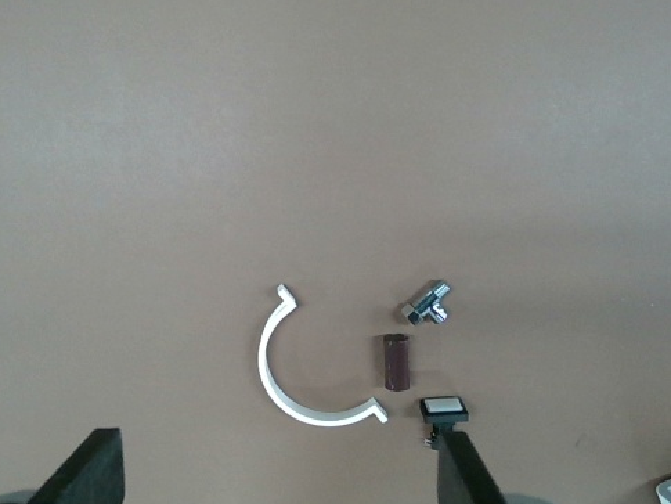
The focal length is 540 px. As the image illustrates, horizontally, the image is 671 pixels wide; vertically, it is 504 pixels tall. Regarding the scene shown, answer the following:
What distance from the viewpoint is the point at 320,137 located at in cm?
59.7

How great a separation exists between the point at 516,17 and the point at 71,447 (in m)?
0.716

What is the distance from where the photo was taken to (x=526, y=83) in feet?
1.971

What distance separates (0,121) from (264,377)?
411 millimetres

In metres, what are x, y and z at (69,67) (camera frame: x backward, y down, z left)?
(-0.573, -0.202, 0.290)

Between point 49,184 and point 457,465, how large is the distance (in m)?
0.592

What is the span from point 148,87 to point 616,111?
0.520 metres

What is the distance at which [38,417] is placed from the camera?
62.5 centimetres

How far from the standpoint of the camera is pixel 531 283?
632mm

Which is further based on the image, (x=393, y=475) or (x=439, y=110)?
(x=393, y=475)

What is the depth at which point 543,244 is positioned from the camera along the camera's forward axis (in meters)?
0.627

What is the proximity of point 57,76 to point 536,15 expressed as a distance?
20.74 inches

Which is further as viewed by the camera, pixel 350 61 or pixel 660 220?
pixel 660 220

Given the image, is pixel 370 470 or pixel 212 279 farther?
pixel 370 470

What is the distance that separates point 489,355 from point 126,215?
0.452 metres

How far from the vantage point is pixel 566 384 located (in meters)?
0.651

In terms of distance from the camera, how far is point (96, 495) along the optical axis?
13.0 centimetres

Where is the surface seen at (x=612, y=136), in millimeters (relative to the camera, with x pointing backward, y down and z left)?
(-613, -130, -311)

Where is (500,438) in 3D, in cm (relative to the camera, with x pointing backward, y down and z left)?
(-65.7, 22.7, -20.0)

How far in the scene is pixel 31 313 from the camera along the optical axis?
0.608m

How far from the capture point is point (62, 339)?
2.014 feet
